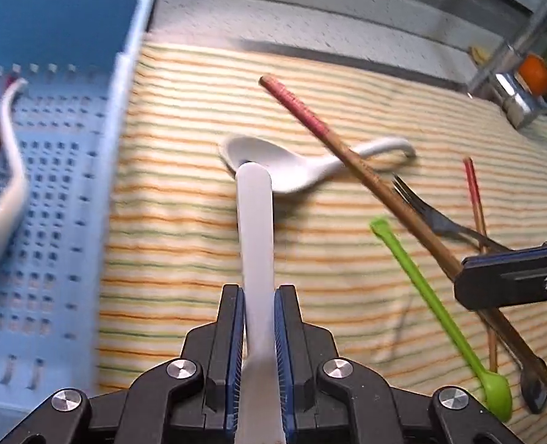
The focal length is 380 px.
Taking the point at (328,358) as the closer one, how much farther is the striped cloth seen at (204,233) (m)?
About 0.114 m.

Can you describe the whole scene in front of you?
My gripper is holding a long white handle over a striped cloth with utensils spread on it, including a white spoon, a green utensil, a dark fork and wooden chopsticks with red ends. A blue plastic container with small holes stands on the left. Part of a metal fixture and something orange can be seen at the top right.

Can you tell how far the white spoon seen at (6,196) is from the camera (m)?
About 0.180 m.

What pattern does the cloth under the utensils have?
Thin coloured stripes

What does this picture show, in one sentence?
A gripper holds a white handle above a striped cloth where assorted utensils are lying, next to a blue perforated container.

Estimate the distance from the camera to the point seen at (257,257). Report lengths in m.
About 0.129 m.

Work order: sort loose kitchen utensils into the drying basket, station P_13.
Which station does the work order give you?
P_13

